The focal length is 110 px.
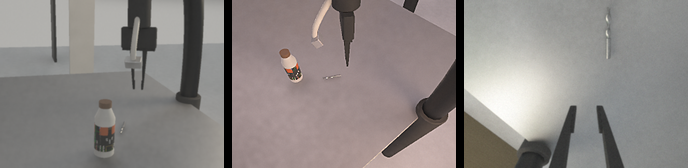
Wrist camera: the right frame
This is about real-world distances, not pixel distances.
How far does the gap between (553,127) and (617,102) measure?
0.163 meters

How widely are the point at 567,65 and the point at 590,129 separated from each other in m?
0.162

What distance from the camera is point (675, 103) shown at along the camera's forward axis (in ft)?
0.676

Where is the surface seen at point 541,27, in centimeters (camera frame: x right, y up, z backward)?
(-5.2, 8.5, -17.7)

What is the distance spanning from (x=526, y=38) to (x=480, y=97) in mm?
176

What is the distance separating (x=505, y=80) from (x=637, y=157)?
37.0 cm

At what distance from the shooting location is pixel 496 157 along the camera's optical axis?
1274 millimetres

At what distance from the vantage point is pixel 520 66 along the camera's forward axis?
0.213 meters

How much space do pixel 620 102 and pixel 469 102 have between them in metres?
1.478

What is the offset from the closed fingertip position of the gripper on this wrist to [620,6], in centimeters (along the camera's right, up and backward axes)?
(5.1, 12.7, -4.4)

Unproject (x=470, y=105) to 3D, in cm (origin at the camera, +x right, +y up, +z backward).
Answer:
(-102.9, -21.3, -120.1)

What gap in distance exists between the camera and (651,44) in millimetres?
165

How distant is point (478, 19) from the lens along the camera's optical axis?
0.185 metres

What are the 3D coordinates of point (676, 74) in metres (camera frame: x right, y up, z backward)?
(0.172, 0.016, -0.180)

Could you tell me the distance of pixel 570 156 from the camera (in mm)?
326

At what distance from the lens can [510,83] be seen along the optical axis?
23.3 centimetres

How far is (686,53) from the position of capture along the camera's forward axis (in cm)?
16.3

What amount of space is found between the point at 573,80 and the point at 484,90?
187 millimetres

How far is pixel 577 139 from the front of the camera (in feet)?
0.950

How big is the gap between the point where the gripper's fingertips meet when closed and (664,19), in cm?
16.4
